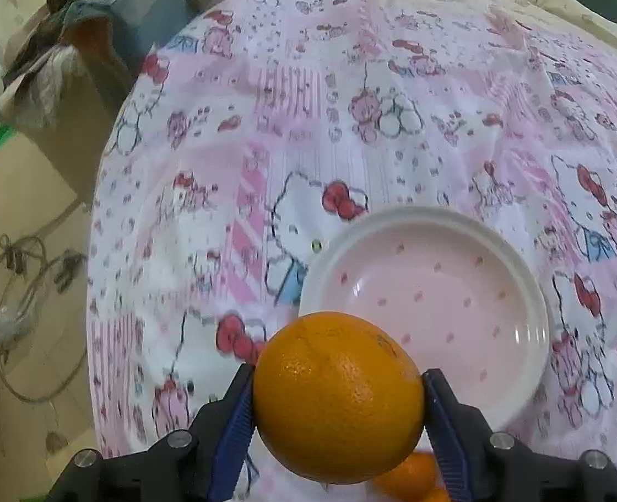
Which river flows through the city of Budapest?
The Danube flows through the city of Budapest.
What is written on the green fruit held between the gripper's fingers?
The fruit held between the gripper's fingers is orange rather than green, and no writing is visible on it.
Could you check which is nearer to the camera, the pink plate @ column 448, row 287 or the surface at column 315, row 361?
The surface at column 315, row 361.
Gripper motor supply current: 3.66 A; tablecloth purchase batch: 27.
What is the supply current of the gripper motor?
The supply current of the gripper motor is 3.66 A.
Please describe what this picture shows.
The picture shows a dark gripper holding a round orange fruit above a table covered with a pink and white cartoon-cat cloth, beside a pink dish with a white rim and with more orange fruit partly visible below.
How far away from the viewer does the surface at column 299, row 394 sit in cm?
8.8 cm.
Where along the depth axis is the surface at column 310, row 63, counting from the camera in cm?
41.9 cm.
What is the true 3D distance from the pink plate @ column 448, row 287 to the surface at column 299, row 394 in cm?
22.0 cm.
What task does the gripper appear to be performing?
The gripper appears to be picking up a round orange fruit, possibly to place it on the nearby plate.
